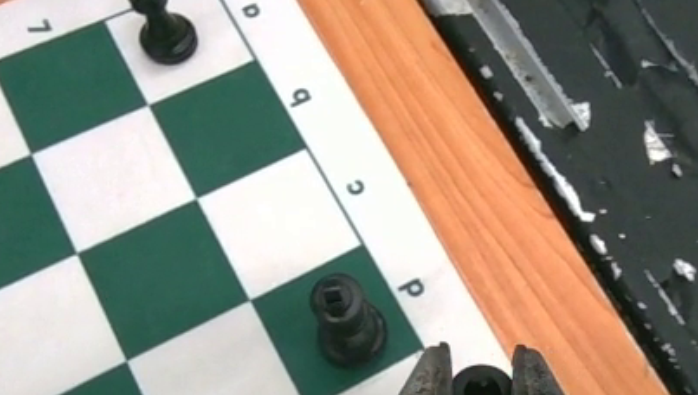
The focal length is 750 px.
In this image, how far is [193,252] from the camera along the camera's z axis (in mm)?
233

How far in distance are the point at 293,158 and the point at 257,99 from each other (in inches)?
0.97

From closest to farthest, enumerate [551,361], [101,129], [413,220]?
[551,361] → [413,220] → [101,129]

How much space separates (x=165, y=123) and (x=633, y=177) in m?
0.150

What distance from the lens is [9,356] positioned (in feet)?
0.734

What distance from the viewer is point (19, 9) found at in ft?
0.905

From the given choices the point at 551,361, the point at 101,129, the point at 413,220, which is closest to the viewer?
the point at 551,361

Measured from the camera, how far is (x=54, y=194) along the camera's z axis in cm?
24.5

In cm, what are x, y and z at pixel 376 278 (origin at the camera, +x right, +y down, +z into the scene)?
(0.9, 2.4, 22.4)

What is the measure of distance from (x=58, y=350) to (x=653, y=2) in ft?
0.726

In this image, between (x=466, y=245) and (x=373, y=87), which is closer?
(x=466, y=245)

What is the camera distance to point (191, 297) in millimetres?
227

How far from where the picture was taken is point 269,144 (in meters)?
0.247

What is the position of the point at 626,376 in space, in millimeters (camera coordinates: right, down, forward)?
(81, 52, 206)

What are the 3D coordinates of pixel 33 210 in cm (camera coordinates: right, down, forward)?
(-9.1, 0.5, 24.3)

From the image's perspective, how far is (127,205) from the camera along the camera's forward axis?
0.241 m

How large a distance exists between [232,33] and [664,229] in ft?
0.510

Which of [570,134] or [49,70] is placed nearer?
[570,134]

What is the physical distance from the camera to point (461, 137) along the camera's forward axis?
244mm

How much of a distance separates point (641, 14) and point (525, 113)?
0.059m

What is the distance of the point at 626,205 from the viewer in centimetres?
23.0

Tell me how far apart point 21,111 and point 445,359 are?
7.05 inches
